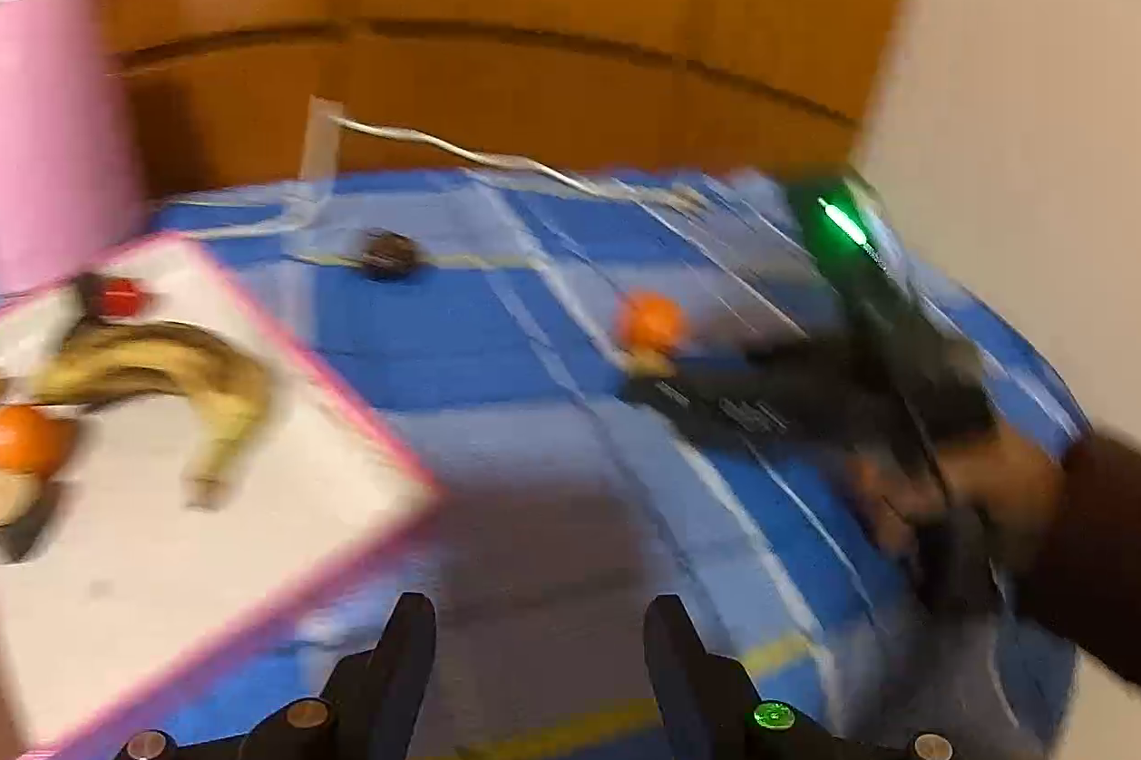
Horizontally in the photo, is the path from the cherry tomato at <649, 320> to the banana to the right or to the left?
left
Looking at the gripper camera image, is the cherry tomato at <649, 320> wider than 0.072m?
no
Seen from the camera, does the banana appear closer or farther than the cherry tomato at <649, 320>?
closer
